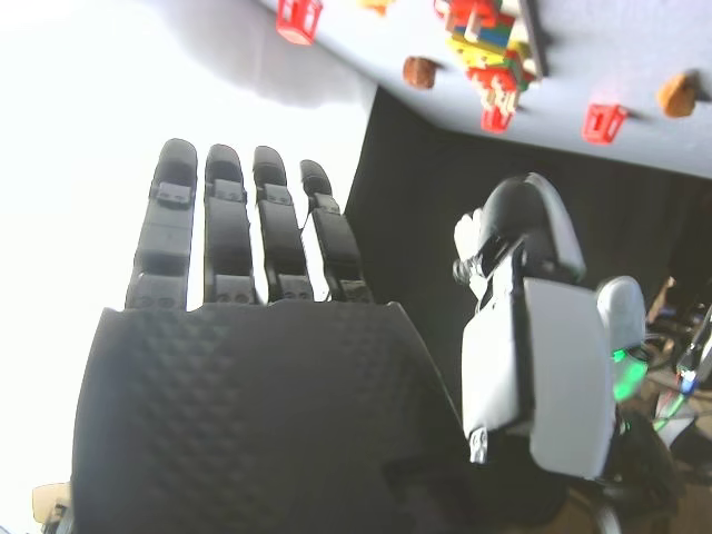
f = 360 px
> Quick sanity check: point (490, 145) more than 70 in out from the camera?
no
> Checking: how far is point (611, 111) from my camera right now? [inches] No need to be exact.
About 17 in.
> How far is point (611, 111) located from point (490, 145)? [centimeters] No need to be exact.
About 37 cm apart.
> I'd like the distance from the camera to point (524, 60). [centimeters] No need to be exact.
Point (524, 60) sits about 35 cm away.
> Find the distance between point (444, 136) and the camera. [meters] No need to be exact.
0.78 m, roughly.
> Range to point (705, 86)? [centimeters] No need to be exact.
Approximately 32 cm.
